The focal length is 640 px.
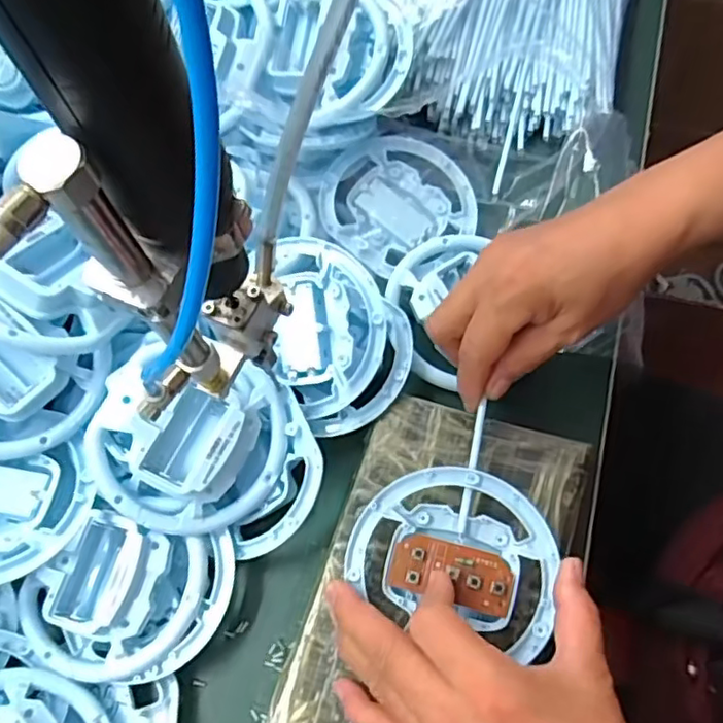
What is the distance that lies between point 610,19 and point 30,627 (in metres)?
0.568

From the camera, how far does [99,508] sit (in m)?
0.346

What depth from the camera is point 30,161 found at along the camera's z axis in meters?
0.150

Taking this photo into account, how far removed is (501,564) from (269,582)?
0.134 meters

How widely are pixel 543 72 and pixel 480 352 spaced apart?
25.6 cm

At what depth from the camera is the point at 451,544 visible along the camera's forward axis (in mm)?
325

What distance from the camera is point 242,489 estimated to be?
368mm

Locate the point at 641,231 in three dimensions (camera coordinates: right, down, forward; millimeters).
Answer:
(135, -63, 311)

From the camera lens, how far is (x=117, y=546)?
34.2 centimetres

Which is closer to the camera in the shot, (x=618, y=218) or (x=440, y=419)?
(x=618, y=218)

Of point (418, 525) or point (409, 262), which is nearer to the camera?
point (418, 525)

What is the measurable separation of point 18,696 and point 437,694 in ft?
0.693

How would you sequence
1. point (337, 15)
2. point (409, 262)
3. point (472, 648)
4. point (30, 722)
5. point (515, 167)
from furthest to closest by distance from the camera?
point (515, 167), point (409, 262), point (30, 722), point (472, 648), point (337, 15)

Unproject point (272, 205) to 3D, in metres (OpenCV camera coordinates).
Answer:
(-0.037, -0.064, 0.266)

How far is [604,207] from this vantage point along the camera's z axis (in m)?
0.325

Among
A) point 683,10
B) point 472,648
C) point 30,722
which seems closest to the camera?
point 472,648

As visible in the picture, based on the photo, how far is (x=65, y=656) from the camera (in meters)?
0.333

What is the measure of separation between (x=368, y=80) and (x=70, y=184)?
317 millimetres

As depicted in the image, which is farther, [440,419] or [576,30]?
[576,30]

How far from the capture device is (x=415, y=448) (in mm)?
368

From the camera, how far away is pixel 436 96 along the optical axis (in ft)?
1.545

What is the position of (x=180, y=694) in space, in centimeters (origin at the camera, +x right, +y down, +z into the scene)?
(-9.7, 17.9, 33.8)

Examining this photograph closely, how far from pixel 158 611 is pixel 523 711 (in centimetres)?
19.8
